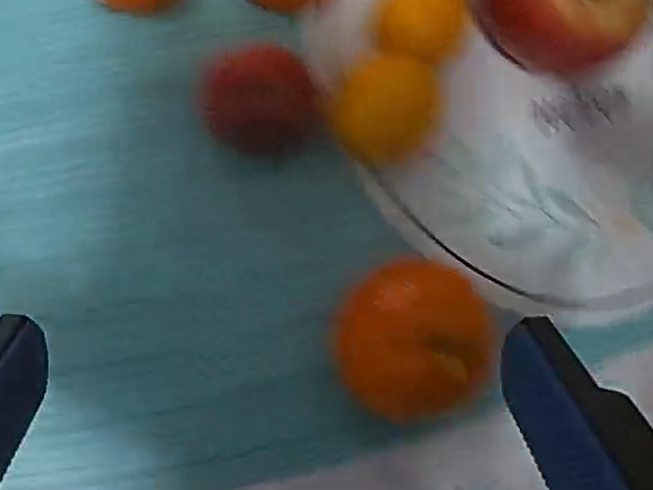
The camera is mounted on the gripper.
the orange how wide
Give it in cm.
4.3 centimetres.
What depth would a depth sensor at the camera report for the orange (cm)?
15.6 centimetres.
